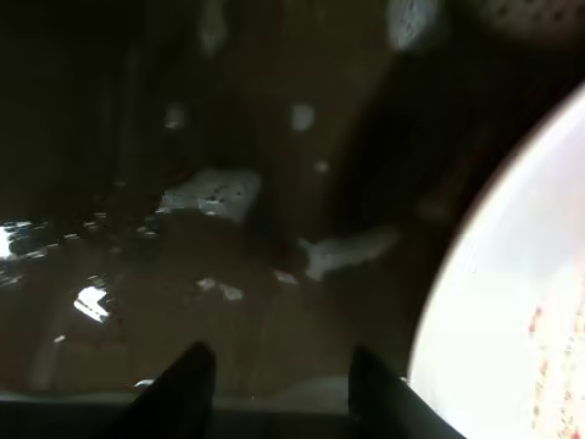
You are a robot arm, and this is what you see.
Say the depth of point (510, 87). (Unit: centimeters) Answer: 8.9 cm
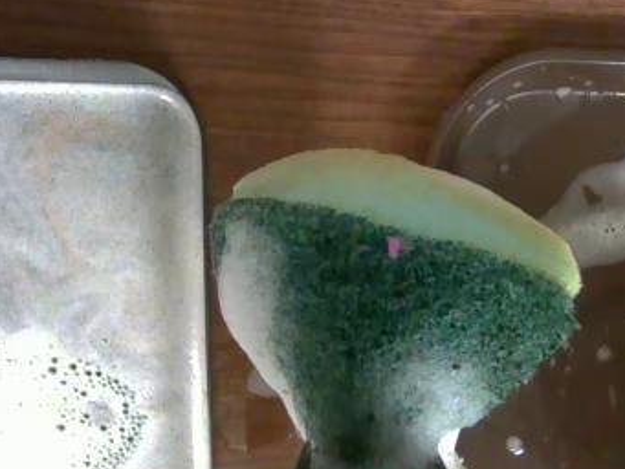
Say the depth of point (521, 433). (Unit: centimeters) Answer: 25.3 cm
